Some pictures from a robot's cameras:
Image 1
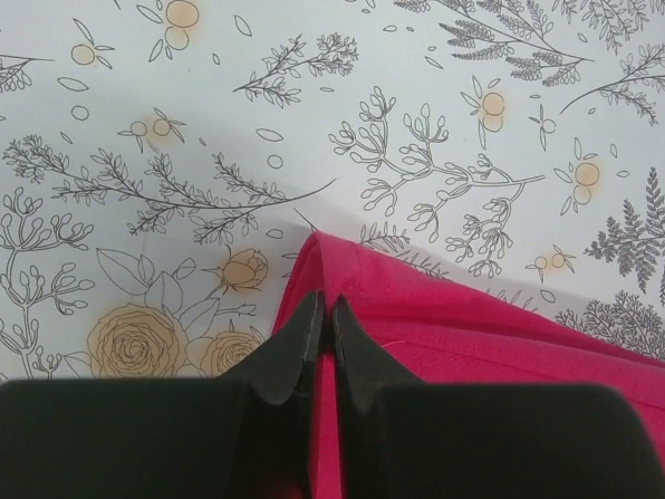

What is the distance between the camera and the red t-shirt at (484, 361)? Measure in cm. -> 19.2 cm
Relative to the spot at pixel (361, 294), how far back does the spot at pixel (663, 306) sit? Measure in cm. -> 5.0 cm
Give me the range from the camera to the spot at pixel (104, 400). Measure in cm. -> 3.2 cm
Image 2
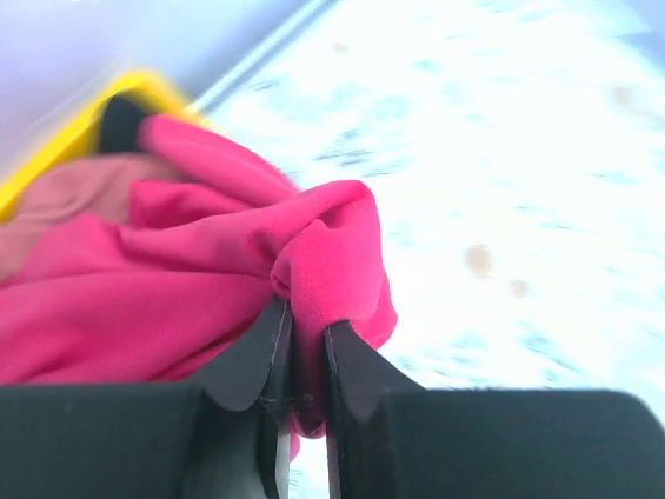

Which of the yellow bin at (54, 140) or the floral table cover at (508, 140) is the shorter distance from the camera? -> the yellow bin
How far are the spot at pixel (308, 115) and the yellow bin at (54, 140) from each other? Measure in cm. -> 19.6 cm
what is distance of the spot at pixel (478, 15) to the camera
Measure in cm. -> 41.9 cm
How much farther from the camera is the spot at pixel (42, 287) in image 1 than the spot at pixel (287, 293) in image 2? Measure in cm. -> 4.4 cm
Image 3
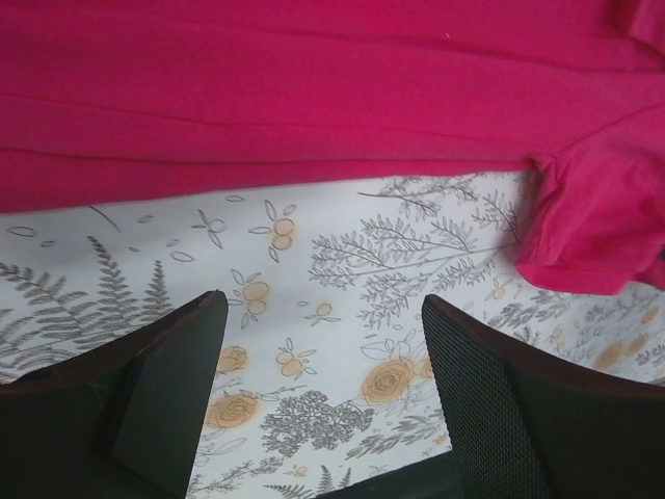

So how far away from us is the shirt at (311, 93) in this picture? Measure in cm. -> 16.2 cm
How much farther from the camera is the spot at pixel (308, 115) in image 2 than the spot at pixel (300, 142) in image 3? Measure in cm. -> 22.3 cm
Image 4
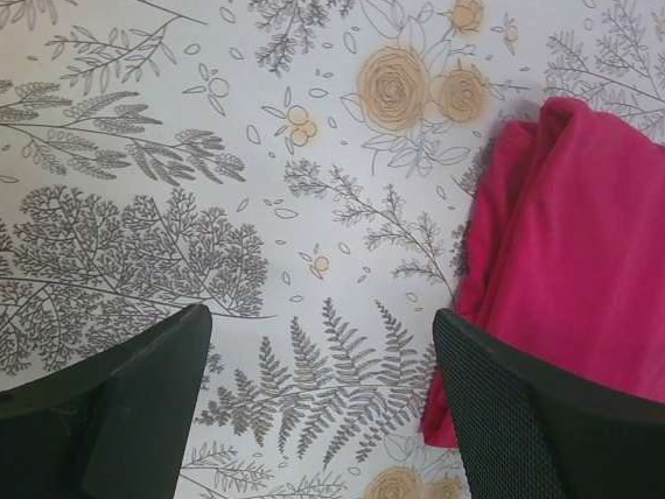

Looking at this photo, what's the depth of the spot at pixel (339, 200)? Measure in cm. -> 22.8 cm
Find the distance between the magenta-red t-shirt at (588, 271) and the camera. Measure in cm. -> 26.6 cm
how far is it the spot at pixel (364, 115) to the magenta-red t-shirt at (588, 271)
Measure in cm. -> 16.0 cm
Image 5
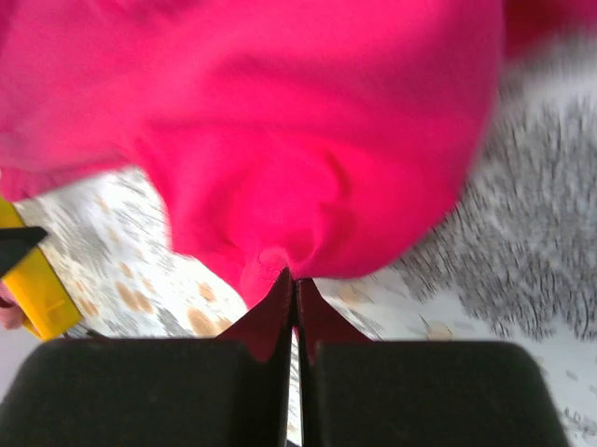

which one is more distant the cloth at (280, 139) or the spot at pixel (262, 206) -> the spot at pixel (262, 206)
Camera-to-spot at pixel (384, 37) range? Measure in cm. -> 10.4 cm
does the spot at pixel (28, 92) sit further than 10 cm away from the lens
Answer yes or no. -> yes
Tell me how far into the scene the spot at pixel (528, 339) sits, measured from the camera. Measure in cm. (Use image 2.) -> 37.6 cm
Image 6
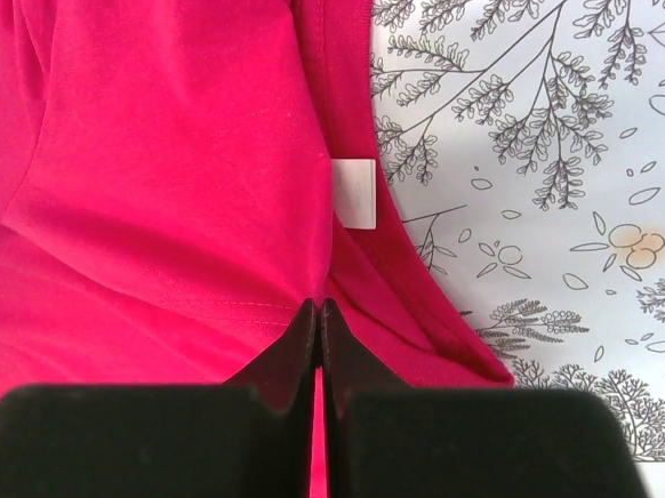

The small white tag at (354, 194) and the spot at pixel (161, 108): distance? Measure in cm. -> 8.1 cm
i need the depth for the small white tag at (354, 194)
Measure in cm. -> 16.8 cm
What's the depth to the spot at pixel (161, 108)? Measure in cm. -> 17.1 cm
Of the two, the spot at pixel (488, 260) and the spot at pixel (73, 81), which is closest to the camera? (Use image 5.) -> the spot at pixel (488, 260)
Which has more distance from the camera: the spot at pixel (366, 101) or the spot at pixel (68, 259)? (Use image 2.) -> the spot at pixel (366, 101)
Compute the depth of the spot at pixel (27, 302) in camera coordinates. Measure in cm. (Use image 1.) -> 17.4 cm
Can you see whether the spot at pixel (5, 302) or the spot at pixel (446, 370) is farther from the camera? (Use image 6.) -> the spot at pixel (5, 302)
